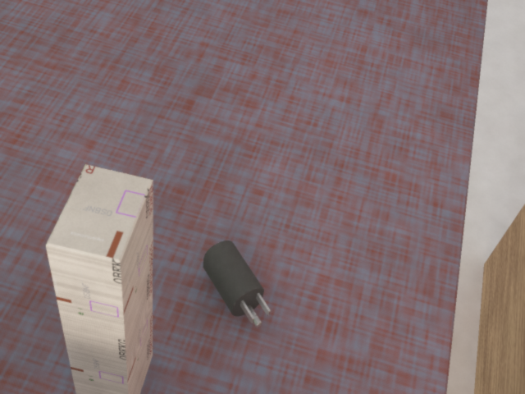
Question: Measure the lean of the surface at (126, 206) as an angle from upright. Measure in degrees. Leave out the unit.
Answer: 90

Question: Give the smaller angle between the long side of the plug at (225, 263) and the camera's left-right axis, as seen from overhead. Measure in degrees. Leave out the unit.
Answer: 59

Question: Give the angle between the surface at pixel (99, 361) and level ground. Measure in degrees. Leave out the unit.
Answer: 90

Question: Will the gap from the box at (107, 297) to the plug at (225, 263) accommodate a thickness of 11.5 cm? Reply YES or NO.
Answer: NO

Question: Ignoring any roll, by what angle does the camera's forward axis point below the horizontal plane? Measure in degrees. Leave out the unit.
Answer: 50

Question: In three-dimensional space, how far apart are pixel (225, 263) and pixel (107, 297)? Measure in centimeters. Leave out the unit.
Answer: 16.8

